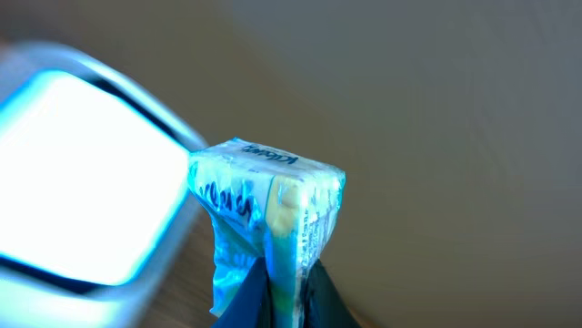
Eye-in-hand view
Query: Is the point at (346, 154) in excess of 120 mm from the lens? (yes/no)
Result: Yes.
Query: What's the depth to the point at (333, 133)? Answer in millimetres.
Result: Approximately 225 mm.
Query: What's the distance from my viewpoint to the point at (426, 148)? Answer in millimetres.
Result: Approximately 220 mm.
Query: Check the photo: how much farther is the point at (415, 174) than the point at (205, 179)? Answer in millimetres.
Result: Approximately 148 mm.
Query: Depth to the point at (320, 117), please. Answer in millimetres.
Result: Approximately 217 mm.
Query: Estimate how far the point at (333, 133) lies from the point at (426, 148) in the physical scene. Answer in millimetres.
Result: Approximately 70 mm.
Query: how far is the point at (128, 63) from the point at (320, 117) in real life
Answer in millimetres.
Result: Approximately 144 mm.
